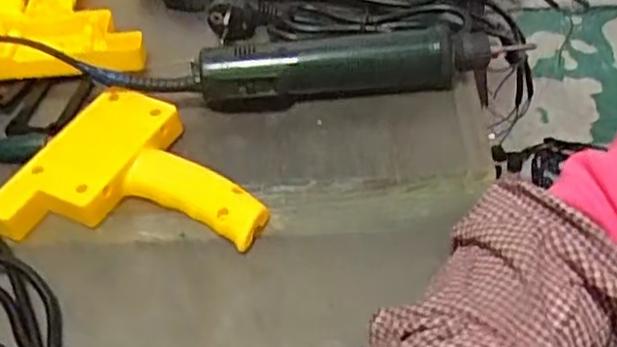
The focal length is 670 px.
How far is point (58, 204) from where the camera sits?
0.43 meters

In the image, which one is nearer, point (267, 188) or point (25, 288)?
point (25, 288)

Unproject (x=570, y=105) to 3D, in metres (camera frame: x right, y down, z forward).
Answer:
(0.607, -0.158, 1.525)

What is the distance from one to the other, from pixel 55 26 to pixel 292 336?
34.2cm

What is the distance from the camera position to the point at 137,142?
0.46 metres

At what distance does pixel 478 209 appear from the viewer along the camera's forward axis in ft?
1.23

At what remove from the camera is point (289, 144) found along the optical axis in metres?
0.47

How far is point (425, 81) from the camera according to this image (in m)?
0.49

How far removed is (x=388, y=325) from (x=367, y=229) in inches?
4.32

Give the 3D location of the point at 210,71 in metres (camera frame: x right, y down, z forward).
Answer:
(-0.070, -0.073, 0.484)

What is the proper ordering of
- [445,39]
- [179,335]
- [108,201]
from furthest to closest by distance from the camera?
[445,39]
[108,201]
[179,335]

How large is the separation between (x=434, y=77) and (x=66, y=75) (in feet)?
0.90

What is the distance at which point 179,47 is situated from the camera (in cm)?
55.9

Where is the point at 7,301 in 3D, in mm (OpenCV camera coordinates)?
(-174, 74, 402)

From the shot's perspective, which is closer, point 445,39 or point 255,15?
point 445,39

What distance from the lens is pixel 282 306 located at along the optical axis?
0.40 metres

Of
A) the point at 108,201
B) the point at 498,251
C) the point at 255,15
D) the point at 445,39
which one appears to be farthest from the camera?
the point at 255,15

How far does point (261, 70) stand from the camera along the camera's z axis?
0.48 metres

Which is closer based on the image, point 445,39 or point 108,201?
point 108,201

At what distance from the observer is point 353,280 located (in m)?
0.40

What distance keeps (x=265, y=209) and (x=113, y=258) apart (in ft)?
0.33

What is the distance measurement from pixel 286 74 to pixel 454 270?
203 millimetres

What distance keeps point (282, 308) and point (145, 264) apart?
0.303ft
